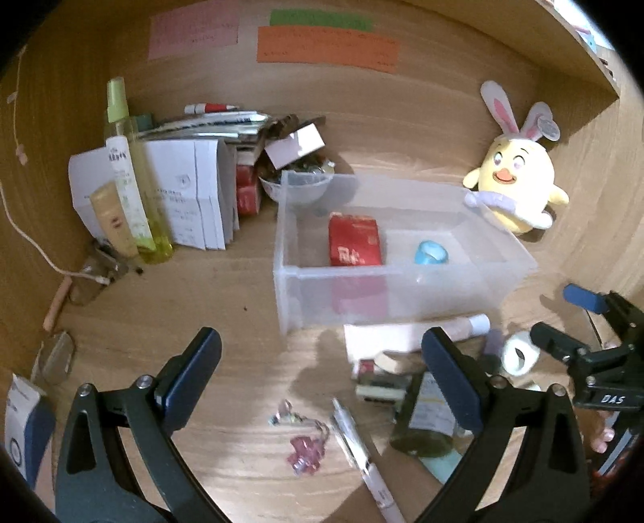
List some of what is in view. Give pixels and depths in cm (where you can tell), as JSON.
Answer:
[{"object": "green bottle", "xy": [427, 423], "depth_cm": 10.5}, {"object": "clear plastic bin", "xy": [306, 281]}, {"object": "blue tape ring", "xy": [430, 254]}, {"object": "yellow spray bottle", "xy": [132, 173], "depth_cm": 17.9}, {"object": "white tape roll", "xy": [519, 355], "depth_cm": 16.0}, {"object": "red packet", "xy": [355, 241], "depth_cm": 26.8}]

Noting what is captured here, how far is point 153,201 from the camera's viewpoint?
0.223m

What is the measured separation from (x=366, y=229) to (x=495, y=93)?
14.29 inches

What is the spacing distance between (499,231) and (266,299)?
0.276 metres

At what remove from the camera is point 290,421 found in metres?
0.148

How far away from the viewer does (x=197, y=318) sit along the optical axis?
206 millimetres

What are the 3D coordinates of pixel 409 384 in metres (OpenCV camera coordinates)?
(0.060, 0.084, 0.145)

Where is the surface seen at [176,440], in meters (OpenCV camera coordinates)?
(-0.106, 0.133, 0.121)

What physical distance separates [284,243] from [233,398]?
4.87 inches

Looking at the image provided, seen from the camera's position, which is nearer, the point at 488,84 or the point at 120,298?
the point at 120,298

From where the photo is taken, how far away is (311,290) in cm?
16.7

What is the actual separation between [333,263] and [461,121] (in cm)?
36.2

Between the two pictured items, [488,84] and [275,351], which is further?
[488,84]

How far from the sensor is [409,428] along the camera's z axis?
107 millimetres

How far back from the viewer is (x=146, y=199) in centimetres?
21.0

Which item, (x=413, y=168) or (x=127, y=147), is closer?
(x=127, y=147)

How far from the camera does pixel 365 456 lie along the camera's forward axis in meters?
0.123

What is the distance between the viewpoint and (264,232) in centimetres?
31.0
